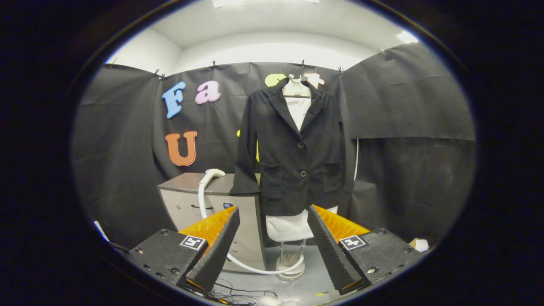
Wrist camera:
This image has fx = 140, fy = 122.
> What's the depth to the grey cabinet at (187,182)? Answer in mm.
Approximately 564 mm.
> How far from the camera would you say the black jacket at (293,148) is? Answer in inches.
20 in or so.
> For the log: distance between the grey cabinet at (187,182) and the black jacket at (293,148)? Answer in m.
Straight line: 0.54 m.
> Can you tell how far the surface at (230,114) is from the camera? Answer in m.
Somewhere near 0.89 m.
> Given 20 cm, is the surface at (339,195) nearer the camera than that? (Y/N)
N
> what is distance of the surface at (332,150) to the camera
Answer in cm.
Close to 53 cm.
